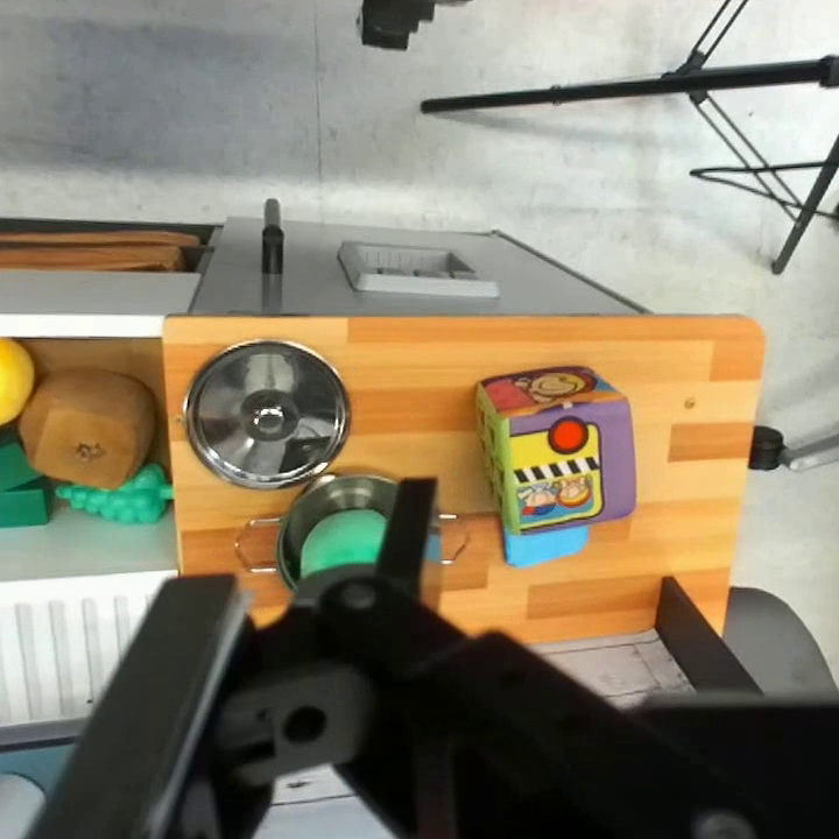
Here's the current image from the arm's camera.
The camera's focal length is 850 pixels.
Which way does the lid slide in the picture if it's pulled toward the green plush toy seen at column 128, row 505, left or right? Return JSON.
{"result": "left"}
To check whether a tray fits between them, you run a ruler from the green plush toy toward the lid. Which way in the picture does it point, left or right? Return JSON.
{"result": "right"}
